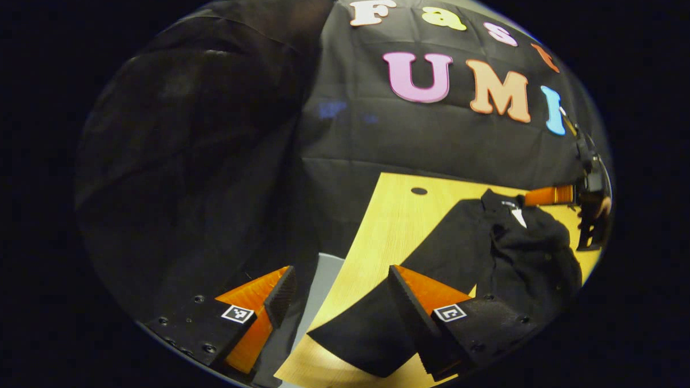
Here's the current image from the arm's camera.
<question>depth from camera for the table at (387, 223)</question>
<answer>14.1 inches.</answer>
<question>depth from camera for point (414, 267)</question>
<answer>9.7 inches.</answer>
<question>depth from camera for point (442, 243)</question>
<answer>11.5 inches.</answer>
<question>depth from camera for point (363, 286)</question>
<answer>8.6 inches.</answer>
